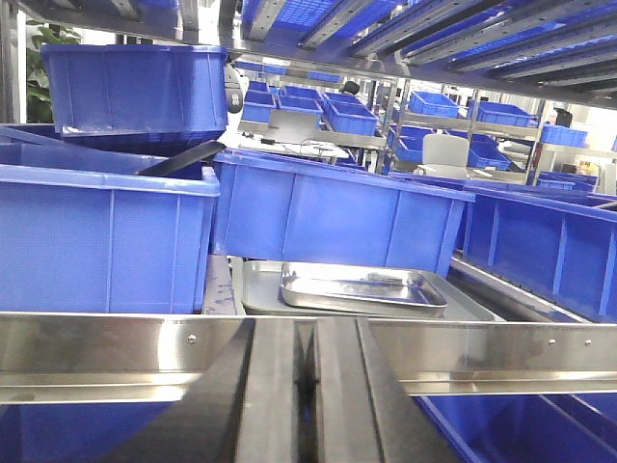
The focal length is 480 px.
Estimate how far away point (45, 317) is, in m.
0.468
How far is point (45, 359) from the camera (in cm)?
47.8
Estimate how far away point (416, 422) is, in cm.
7.7
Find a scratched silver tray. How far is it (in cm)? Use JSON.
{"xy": [397, 285], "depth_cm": 80.0}
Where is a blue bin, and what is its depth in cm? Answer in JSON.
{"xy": [285, 209], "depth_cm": 82.2}
